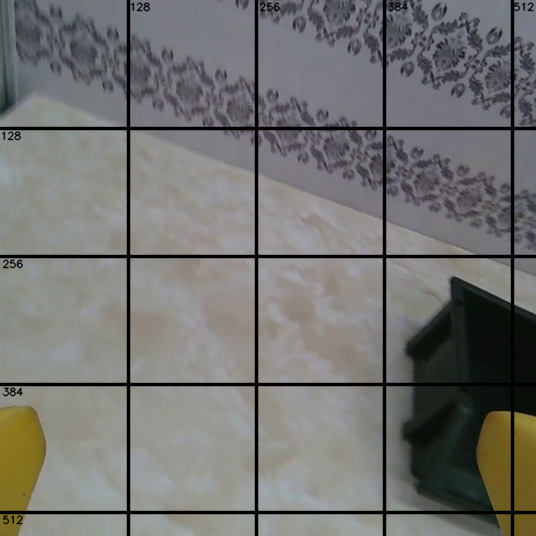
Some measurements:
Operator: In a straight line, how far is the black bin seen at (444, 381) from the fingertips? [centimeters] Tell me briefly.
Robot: It's 27.5 cm.
